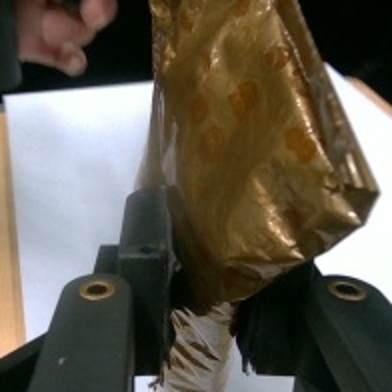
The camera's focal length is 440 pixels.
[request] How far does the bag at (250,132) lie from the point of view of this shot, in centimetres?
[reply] approximately 7 centimetres
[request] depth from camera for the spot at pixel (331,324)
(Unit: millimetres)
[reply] approximately 67 millimetres
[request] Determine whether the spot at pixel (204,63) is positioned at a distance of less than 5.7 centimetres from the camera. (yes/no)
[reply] no
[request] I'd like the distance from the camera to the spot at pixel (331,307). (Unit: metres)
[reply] approximately 0.07 metres
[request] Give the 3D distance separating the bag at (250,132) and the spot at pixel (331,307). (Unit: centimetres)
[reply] approximately 3 centimetres
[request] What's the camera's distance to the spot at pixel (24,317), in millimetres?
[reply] approximately 335 millimetres
